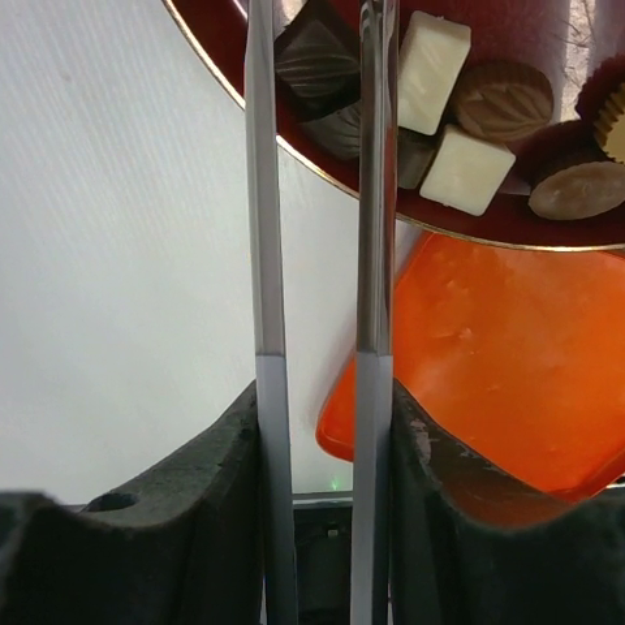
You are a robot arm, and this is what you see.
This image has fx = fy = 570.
If you traced a finger across the picture starting from its left side, would it hit the white square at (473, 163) after the orange lid? no
From the camera, which is not to the left of the other, the orange lid or the white square? the orange lid
In a per-half count of items, which half's total, left or right, does the dark red plate at (599, 42) not add to? left
Trimming the picture strip by strip from its top, does the white square survive longer than the orange lid? no
If a printer prints this photo starting from its top edge, which of the white square or the orange lid gets printed first? the white square
